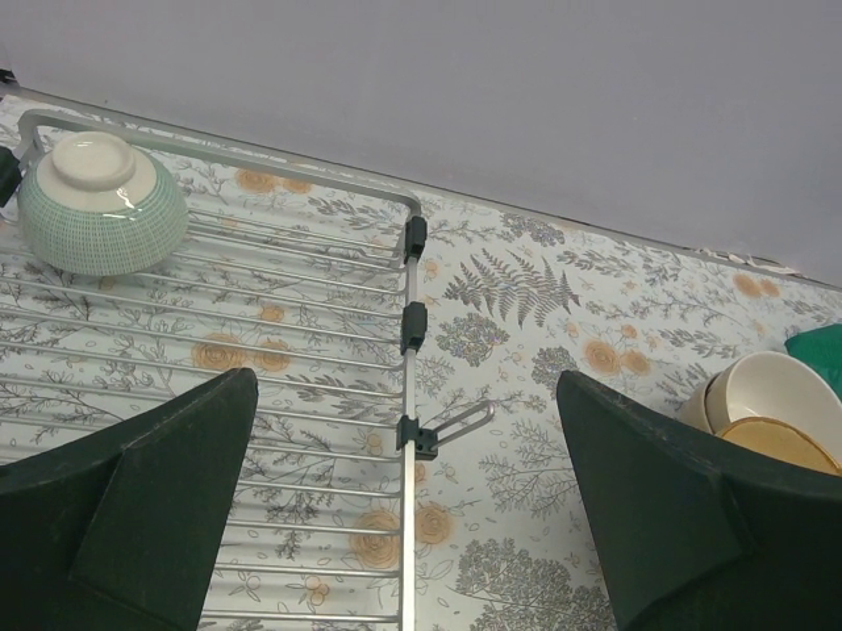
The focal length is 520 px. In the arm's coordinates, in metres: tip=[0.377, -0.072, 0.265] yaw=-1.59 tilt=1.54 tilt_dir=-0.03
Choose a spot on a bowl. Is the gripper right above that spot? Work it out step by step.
Bowl: at (103, 209)
Going straight down, the gripper lands at: (293, 564)
Gap right in the picture ~ -0.164 m
Gap up in the picture ~ 0.184 m
Picture right, in the arm's axes = (cos(yaw), sin(yaw)) = (cos(-1.59), sin(-1.59)) = (-0.019, -1.000)
Picture up, in the arm's axes = (-sin(yaw), cos(yaw)) = (1.000, -0.019)
Move = gap right * picture right + gap up * picture up = -0.164 * (-0.019, -1.000) + 0.184 * (1.000, -0.019) = (0.187, 0.161) m
New position = tip + move = (0.377, -0.072) + (0.187, 0.161) = (0.564, 0.089) m
Distance to move = sqrt(0.187**2 + 0.161**2) = 0.247 m
Lined up (within 0.02 m)? 0.247 >= 0.02, so no
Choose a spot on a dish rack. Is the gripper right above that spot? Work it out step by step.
Dish rack: at (95, 349)
Going straight down, the gripper lands at: (293, 564)
Gap right in the picture ~ -0.163 m
Gap up in the picture ~ 0.132 m
Picture right, in the arm's axes = (cos(yaw), sin(yaw)) = (cos(-1.59), sin(-1.59)) = (-0.019, -1.000)
Picture up, in the arm's axes = (-sin(yaw), cos(yaw)) = (1.000, -0.019)
Move = gap right * picture right + gap up * picture up = -0.163 * (-0.019, -1.000) + 0.132 * (1.000, -0.019) = (0.135, 0.160) m
New position = tip + move = (0.377, -0.072) + (0.135, 0.160) = (0.512, 0.088) m
Distance to move = sqrt(0.135**2 + 0.160**2) = 0.209 m
Lined up (within 0.02 m)? 0.209 >= 0.02, so no
